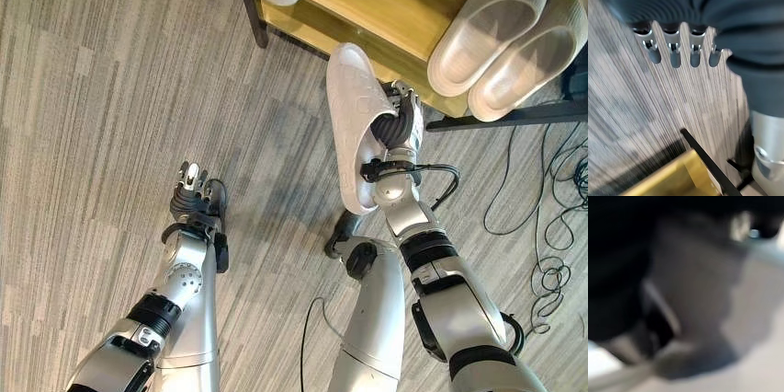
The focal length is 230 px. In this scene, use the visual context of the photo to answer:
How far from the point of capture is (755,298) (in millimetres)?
95

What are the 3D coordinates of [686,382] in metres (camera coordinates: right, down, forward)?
(0.000, 0.045, 0.111)

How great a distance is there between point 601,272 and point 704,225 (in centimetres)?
4.6

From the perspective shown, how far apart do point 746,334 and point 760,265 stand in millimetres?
31

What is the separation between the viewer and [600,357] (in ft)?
0.419

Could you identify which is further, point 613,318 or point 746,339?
point 746,339

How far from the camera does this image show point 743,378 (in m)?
0.101

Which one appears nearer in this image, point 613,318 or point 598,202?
point 598,202

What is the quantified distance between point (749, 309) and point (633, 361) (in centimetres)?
5.8

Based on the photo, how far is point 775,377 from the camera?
0.093 metres

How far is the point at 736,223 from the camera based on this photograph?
3.70 inches

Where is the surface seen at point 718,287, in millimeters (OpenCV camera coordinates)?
(14, -3, 100)

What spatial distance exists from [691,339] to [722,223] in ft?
0.179

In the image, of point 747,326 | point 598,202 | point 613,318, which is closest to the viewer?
point 598,202

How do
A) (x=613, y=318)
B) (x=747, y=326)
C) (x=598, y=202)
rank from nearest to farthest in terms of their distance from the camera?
(x=598, y=202) → (x=613, y=318) → (x=747, y=326)

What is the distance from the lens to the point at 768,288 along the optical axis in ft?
0.302

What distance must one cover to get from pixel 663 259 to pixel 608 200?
4.7 centimetres

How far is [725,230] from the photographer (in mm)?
94

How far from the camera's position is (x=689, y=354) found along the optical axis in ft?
0.378

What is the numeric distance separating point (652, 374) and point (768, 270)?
0.078 meters

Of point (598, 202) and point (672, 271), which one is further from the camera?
point (672, 271)

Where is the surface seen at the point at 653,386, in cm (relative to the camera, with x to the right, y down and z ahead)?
(-1.7, 4.8, 11.4)

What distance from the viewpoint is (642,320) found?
3.64 inches
